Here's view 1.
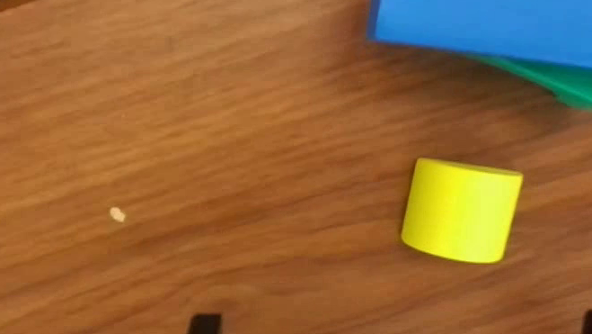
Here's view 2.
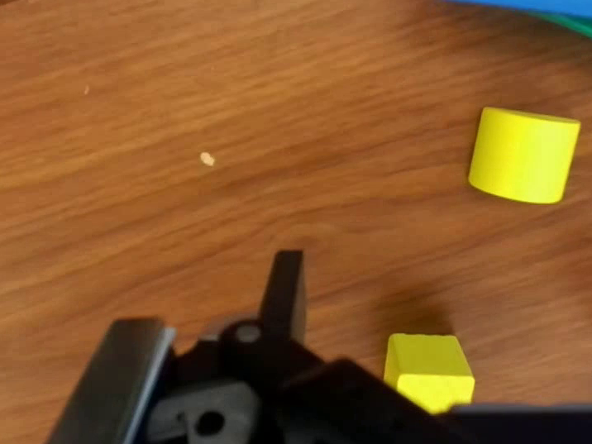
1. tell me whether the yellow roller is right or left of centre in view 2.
right
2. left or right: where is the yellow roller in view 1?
right
